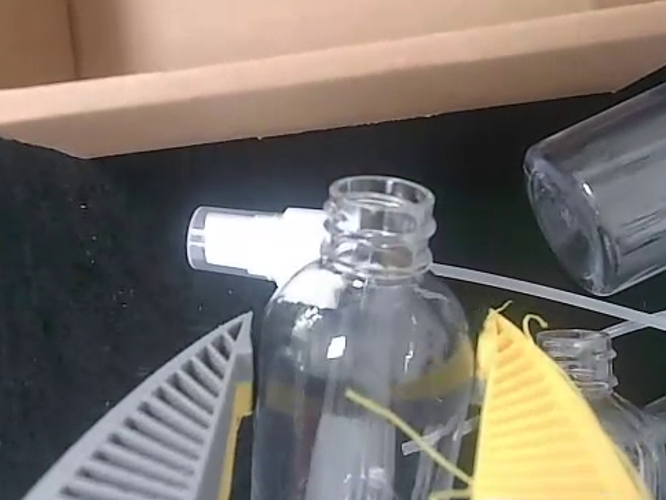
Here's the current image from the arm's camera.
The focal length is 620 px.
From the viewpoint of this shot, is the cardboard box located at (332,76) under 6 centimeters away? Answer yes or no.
No

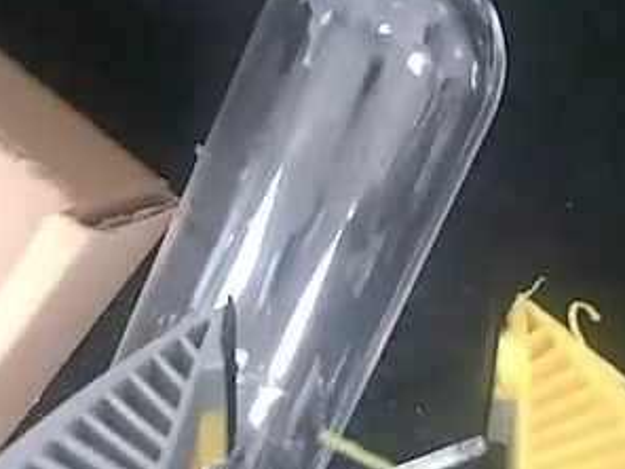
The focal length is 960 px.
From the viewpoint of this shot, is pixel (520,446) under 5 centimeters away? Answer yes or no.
No

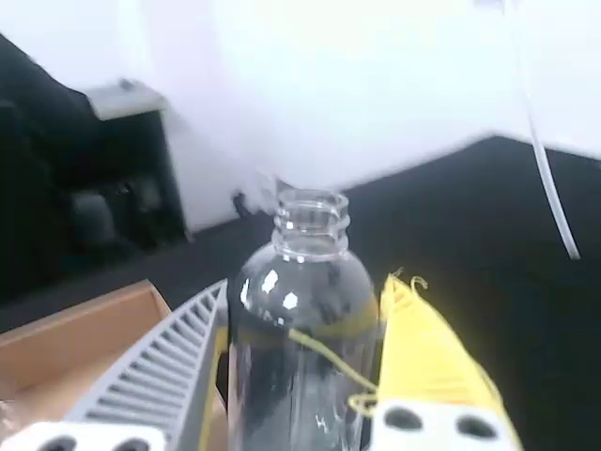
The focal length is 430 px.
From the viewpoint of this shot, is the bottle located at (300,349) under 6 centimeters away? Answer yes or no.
No

